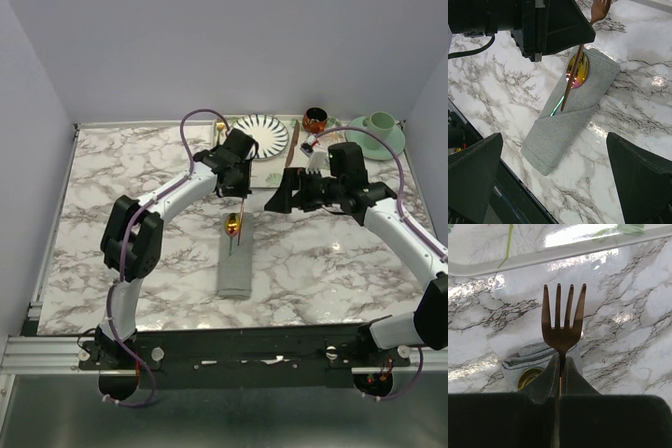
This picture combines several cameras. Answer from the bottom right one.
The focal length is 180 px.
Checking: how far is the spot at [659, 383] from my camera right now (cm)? Around 29.2 cm
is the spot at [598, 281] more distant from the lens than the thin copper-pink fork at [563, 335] Yes
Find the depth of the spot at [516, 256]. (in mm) Around 193 mm
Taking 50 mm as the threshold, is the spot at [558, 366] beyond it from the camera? Yes
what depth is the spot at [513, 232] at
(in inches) Around 7.3 in
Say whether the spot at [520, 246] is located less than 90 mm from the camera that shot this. No
